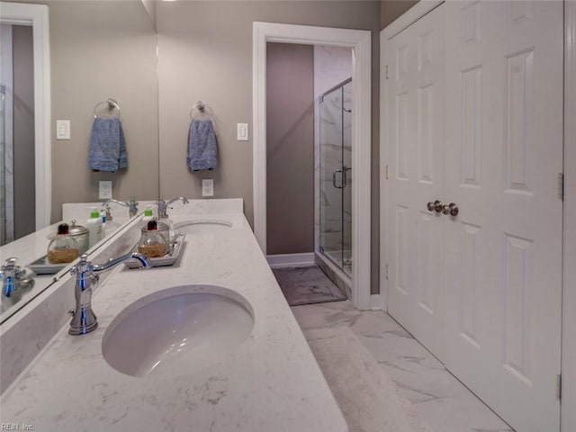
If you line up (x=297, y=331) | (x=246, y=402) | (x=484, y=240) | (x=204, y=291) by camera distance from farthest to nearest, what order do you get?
(x=484, y=240)
(x=204, y=291)
(x=297, y=331)
(x=246, y=402)

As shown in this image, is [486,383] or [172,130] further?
[172,130]

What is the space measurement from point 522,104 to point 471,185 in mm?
405

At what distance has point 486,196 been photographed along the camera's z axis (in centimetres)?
152

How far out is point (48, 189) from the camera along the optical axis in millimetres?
819

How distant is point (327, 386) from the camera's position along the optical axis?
1.70ft

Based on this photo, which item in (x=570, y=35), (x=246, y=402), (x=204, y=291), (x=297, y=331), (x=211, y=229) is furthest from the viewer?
(x=211, y=229)

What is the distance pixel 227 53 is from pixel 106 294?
6.05ft

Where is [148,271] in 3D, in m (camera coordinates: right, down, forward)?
(-0.42, 0.17, 1.06)

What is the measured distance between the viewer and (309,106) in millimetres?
3744

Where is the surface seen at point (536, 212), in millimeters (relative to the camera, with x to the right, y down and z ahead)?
(905, -11, 1270)

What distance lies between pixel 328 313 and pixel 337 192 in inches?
51.5

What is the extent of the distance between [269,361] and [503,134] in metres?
1.36

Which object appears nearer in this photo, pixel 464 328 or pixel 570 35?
pixel 570 35

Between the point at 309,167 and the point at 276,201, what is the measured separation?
0.51 metres

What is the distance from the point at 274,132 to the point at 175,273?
9.35 feet

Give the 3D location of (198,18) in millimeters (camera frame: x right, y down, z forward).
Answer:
(-564, -1243, 2197)

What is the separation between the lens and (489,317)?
1.52 meters

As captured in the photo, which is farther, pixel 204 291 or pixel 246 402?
pixel 204 291

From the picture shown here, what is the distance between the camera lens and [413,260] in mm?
2141

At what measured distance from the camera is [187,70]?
2205 millimetres

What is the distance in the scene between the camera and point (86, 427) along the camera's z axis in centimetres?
43

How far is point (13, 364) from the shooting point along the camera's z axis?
54 cm
